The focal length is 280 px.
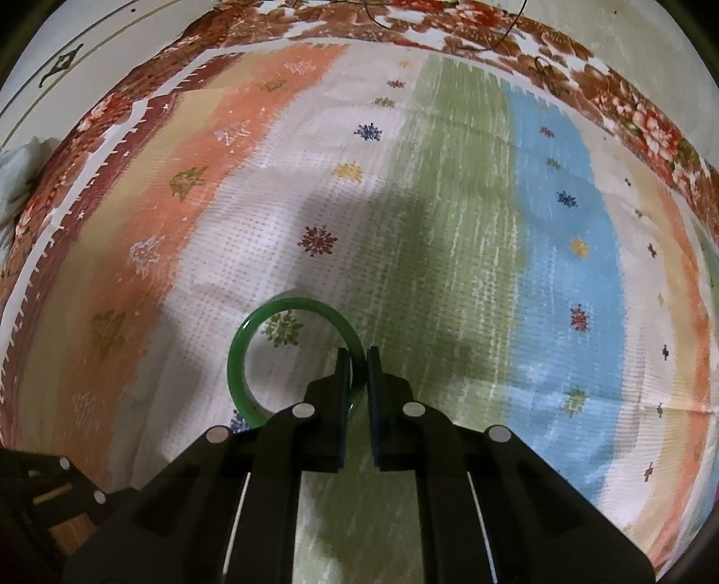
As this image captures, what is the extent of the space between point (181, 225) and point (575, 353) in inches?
11.61

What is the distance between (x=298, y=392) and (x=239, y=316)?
5.5cm

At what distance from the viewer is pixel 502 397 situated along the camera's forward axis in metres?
0.134

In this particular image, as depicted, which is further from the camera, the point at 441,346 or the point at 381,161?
the point at 381,161

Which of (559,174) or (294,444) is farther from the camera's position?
(559,174)

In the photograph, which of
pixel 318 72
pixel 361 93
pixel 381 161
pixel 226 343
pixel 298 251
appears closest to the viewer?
pixel 226 343

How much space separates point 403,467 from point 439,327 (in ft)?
0.307

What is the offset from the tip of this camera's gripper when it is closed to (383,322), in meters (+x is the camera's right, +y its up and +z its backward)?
(0.012, 0.019, -0.021)

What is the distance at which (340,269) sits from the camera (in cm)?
16.1

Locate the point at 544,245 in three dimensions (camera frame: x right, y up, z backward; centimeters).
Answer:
(13.8, 3.4, -17.1)

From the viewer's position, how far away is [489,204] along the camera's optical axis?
7.19 inches

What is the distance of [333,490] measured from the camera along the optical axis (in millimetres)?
114

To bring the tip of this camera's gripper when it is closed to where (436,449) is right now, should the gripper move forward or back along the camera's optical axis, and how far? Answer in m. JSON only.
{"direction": "back", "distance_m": 0.068}

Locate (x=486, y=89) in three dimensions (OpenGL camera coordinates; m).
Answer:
(0.162, 0.257, -0.254)

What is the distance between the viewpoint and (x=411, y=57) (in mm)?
279

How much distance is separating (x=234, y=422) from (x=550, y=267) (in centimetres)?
22.6

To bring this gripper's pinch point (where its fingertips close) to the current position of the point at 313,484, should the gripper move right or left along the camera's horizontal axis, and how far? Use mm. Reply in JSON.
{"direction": "left", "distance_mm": 25}

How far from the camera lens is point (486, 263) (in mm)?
165

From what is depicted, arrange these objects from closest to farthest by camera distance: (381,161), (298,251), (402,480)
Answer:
(402,480), (298,251), (381,161)

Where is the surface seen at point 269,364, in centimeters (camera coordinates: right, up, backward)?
(-4.8, -3.9, -13.9)

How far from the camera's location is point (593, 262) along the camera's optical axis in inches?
6.56

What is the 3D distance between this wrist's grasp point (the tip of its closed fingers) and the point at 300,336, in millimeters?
39

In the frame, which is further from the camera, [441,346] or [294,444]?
[441,346]

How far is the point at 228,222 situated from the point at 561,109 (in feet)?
1.531

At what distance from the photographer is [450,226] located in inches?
6.85

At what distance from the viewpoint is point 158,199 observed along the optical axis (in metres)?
0.182

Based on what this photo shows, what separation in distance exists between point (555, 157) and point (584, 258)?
12.7cm
